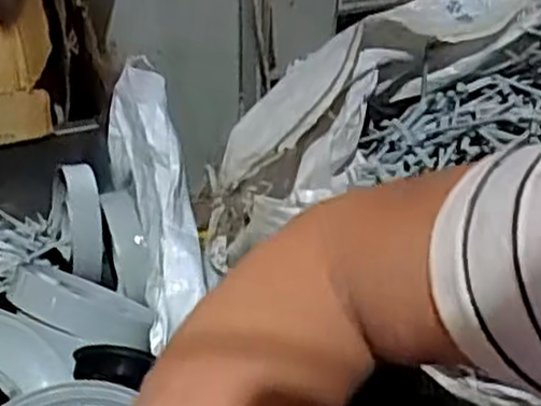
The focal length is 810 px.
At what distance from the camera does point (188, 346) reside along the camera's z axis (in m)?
0.31

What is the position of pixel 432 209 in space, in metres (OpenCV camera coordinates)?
(0.064, 0.002, 0.320)

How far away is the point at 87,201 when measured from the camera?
999mm

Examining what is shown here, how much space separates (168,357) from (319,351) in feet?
0.19

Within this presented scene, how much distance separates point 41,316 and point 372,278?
510 millimetres

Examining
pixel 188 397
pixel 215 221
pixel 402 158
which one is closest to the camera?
pixel 188 397

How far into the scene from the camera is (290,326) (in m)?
0.32

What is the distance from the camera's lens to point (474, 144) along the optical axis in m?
0.77

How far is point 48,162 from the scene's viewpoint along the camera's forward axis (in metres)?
1.08

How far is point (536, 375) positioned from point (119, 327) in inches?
21.83

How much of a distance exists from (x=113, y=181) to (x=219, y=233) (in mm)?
417

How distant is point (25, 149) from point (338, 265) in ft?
2.74

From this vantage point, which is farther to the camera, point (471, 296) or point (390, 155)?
point (390, 155)

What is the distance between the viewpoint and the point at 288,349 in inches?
12.31

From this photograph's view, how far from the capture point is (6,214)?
3.544 feet

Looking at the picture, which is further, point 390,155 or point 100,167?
point 100,167

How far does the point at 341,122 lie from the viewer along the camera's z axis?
2.500ft

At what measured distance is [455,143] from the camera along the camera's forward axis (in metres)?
0.77

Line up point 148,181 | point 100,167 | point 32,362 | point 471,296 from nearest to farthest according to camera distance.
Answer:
point 471,296
point 32,362
point 148,181
point 100,167

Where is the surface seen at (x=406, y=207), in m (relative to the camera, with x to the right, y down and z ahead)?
(0.055, 0.002, 0.332)

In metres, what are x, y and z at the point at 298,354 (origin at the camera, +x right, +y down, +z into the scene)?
(0.011, 0.058, 0.313)

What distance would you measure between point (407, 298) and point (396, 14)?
585 mm

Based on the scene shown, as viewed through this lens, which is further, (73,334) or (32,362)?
(73,334)
